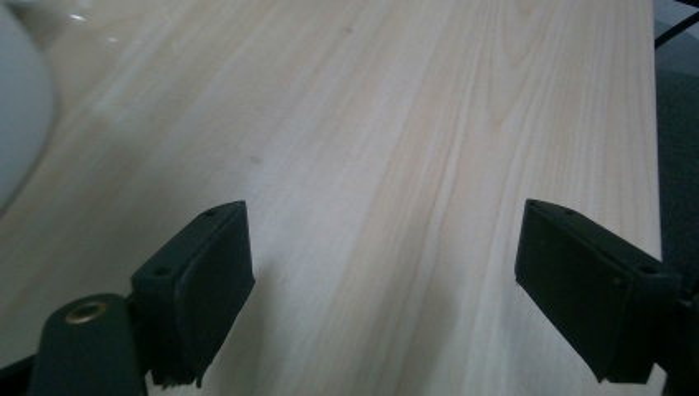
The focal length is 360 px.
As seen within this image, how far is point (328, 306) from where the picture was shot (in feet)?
0.377

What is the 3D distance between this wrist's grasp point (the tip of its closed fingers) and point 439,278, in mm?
31

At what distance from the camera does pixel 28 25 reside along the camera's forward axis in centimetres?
15.2

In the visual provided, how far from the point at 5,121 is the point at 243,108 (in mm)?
73

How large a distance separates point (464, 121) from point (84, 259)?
15.0 cm

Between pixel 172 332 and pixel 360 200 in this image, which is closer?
pixel 172 332

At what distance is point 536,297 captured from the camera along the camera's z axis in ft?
0.299

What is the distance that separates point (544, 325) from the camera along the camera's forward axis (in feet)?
0.393

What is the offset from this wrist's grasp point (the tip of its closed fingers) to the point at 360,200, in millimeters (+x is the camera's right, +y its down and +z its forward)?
(-6, -7, 20)

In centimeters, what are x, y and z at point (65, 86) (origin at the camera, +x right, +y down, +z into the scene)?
(-11.3, -4.4, 14.0)

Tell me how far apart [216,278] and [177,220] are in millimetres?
57

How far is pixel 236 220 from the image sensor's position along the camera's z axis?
0.086m

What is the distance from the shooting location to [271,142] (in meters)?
0.140

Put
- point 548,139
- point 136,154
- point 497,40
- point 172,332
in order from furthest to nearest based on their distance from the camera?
point 497,40 → point 548,139 → point 136,154 → point 172,332

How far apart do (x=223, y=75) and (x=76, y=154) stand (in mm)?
63

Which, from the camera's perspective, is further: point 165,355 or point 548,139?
point 548,139

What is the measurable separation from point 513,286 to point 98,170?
0.153m

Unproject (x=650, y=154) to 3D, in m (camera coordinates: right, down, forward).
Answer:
(0.134, -0.020, 0.158)

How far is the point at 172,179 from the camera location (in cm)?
12.9

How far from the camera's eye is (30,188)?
0.121 m

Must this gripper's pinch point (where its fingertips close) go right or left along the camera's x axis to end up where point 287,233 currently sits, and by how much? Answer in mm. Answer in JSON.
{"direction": "left", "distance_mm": 31}

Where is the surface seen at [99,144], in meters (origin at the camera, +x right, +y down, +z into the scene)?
(-0.093, -0.020, 0.131)

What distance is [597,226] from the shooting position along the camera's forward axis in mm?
80

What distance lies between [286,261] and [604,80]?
178 millimetres

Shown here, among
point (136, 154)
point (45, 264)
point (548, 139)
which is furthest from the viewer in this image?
point (548, 139)

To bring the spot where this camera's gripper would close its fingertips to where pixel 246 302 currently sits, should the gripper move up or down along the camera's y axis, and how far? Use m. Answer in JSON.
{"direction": "down", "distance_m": 0.026}

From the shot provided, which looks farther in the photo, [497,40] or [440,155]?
[497,40]
